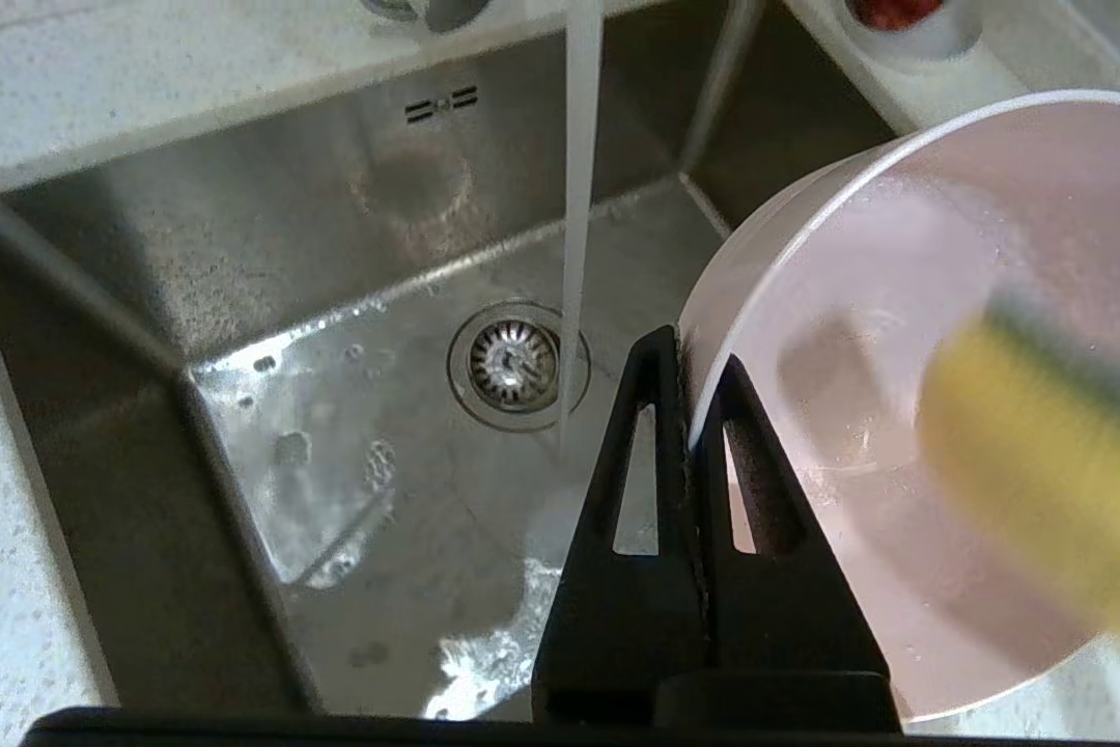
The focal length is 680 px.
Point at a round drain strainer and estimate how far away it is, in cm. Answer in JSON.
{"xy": [507, 340], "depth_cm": 57.1}
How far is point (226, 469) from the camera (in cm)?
50.1
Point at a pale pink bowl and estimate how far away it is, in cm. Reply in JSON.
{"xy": [1073, 200], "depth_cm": 14.4}
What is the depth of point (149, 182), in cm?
37.5
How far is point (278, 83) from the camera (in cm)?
38.6
